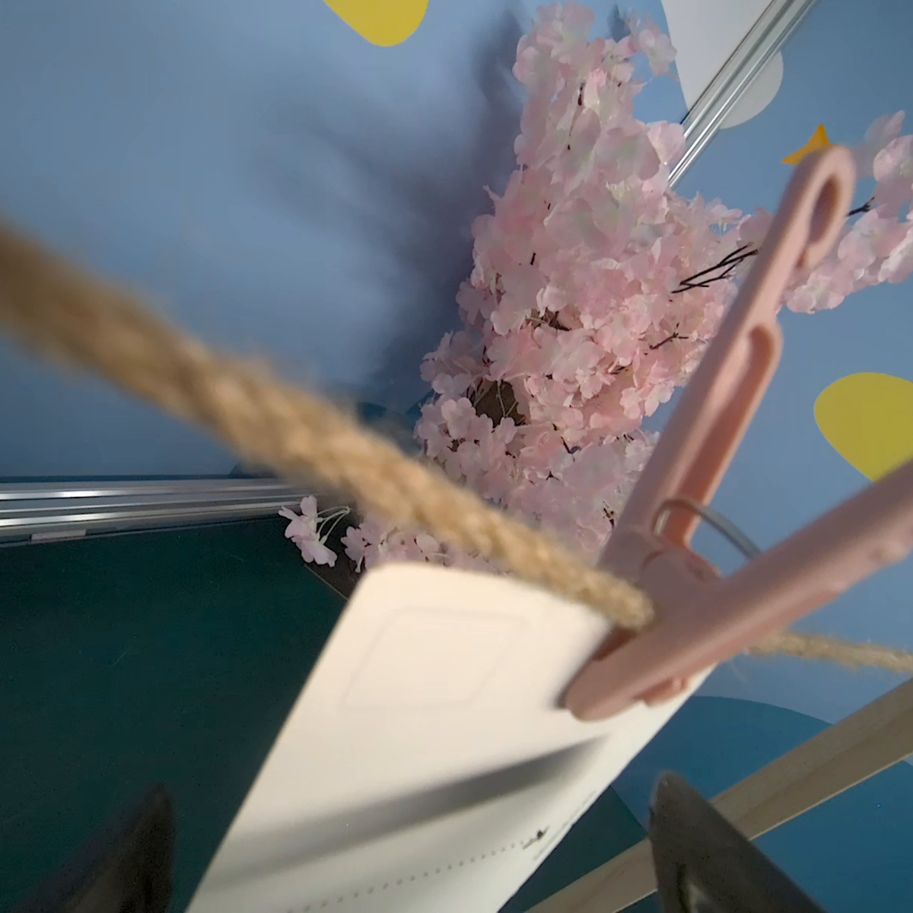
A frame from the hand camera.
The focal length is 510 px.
Question: how much to move the arm left or right and up or down so it lines up with the pink clothespin near <745, 350>
a. 0.054 metres to the right, 0.068 metres down
b. 0.054 metres to the left, 0.068 metres up
c. 0.054 metres to the left, 0.068 metres down
d. 0.054 metres to the right, 0.068 metres up
Answer: d.

Question: If the gripper moves 0.011 metres in the direction it points, is it still short of the pink clothespin near <745, 350>, or not?
a. No
b. Yes
Answer: b.

